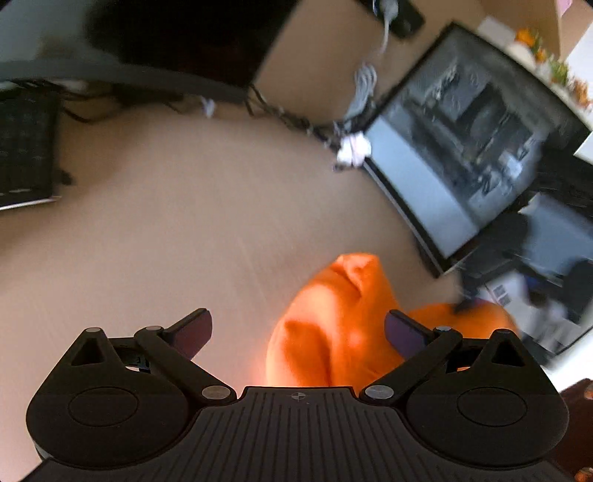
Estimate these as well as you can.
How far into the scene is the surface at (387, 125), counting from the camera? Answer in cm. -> Looks like 52.8 cm.
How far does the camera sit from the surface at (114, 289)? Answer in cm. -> Estimated at 16.8 cm.
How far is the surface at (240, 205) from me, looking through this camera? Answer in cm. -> The camera is 30.2 cm from the surface at (240, 205).
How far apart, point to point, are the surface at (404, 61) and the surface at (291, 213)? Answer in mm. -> 486 mm
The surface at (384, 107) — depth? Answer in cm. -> It's 52.5 cm away.
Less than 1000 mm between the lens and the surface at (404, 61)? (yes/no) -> Yes.
